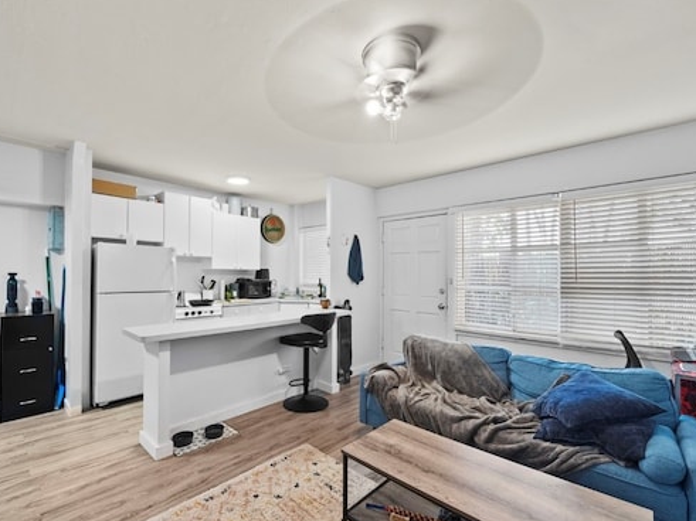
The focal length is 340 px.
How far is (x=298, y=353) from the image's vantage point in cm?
371

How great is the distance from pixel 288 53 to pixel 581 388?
100 inches

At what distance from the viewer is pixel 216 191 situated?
16.3 feet

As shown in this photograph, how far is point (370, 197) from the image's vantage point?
4.97 metres

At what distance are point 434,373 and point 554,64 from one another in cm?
224

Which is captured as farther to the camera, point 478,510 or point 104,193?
point 104,193

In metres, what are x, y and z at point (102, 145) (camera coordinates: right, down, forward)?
(-2.35, -1.10, 3.11)

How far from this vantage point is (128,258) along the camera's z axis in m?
3.37

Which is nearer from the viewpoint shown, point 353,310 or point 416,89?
point 416,89

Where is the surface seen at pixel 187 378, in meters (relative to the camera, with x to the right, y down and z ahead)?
(-1.35, 1.00, 2.73)

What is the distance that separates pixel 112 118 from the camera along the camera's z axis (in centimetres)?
258

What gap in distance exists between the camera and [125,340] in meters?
3.29

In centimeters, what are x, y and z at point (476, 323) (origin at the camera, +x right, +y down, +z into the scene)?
(148, 75, 415)

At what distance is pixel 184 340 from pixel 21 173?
2.36 meters

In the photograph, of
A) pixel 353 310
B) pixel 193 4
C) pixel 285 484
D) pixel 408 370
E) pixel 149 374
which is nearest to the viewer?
pixel 193 4

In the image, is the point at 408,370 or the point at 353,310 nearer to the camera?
the point at 408,370

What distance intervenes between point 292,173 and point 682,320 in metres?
3.90

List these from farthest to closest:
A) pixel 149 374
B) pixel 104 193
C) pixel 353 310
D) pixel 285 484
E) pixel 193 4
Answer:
pixel 353 310 > pixel 104 193 > pixel 149 374 > pixel 285 484 > pixel 193 4

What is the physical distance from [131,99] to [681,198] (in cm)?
437

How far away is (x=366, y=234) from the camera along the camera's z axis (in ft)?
15.9

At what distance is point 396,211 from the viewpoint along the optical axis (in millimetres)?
4814

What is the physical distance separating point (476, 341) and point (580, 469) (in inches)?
92.4

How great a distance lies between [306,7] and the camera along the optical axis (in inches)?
62.3
